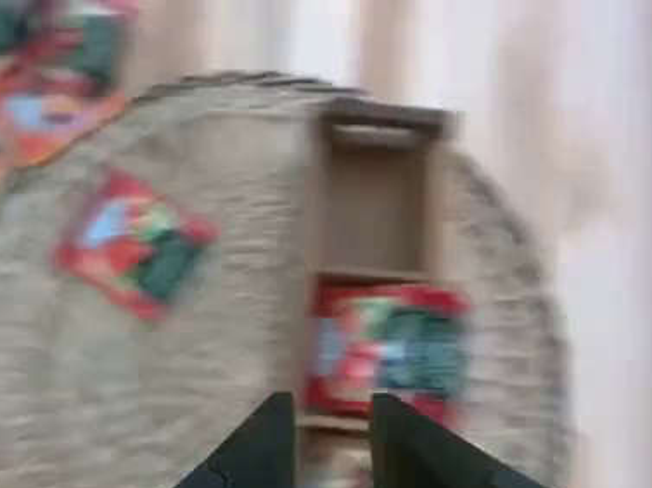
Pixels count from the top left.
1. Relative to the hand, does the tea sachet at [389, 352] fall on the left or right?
right
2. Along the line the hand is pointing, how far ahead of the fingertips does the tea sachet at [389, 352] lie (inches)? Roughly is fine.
6 inches
